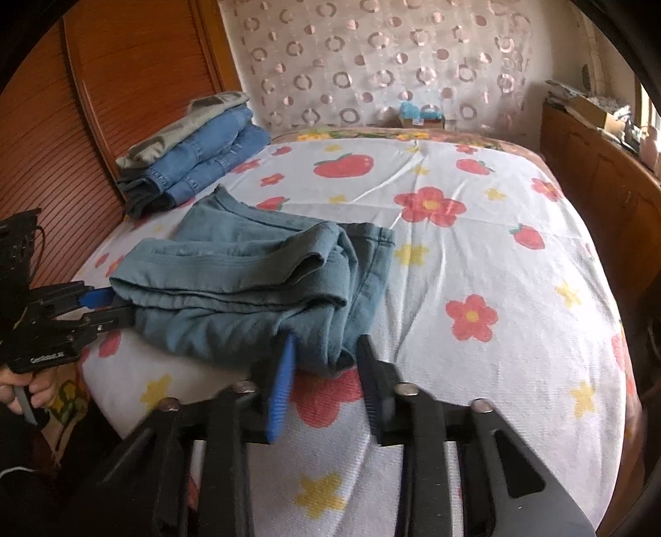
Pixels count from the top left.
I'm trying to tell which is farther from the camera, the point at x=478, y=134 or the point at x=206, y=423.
The point at x=478, y=134

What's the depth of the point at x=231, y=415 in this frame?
61 mm

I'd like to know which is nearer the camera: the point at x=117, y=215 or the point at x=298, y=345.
The point at x=298, y=345

